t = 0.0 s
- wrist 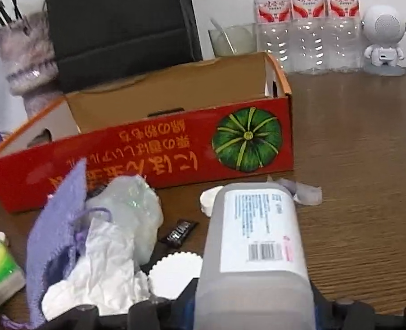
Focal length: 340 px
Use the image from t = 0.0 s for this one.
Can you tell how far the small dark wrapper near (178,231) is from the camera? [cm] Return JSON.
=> {"answer_cm": 24.2}
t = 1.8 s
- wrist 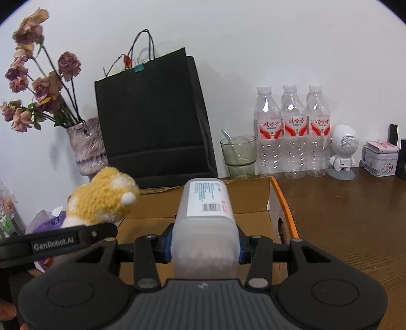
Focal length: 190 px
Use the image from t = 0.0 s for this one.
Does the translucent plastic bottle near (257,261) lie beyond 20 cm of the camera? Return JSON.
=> {"answer": false}
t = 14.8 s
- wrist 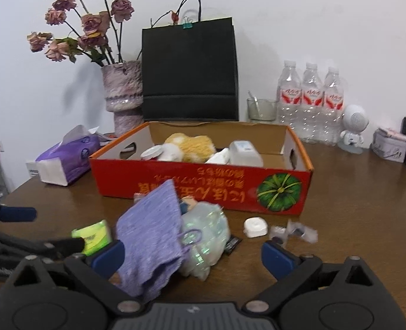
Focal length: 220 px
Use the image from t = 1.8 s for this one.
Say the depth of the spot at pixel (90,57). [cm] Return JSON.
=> {"answer_cm": 41.8}
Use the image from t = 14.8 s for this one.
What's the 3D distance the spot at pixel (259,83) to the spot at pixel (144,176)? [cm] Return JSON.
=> {"answer_cm": 45.7}
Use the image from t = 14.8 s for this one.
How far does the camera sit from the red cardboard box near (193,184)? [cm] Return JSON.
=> {"answer_cm": 29.4}
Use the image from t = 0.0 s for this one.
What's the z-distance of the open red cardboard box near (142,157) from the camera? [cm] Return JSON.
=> {"answer_cm": 29.5}
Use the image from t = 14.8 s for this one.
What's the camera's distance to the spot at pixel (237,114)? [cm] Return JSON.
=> {"answer_cm": 53.3}
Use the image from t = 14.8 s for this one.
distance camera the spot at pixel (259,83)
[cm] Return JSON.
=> {"answer_cm": 59.1}
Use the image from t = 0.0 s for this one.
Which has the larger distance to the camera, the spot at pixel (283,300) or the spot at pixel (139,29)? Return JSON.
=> {"answer": "spot at pixel (139,29)"}
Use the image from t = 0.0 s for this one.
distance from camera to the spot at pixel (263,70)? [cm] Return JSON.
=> {"answer_cm": 46.3}
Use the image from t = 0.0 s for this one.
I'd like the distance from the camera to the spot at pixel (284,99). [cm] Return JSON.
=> {"answer_cm": 25.8}
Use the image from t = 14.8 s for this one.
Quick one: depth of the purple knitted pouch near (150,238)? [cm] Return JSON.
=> {"answer_cm": 19.2}
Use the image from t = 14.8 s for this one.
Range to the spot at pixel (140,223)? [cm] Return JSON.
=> {"answer_cm": 23.0}
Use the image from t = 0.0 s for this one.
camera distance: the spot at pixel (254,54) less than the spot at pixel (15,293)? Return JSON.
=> {"answer": false}
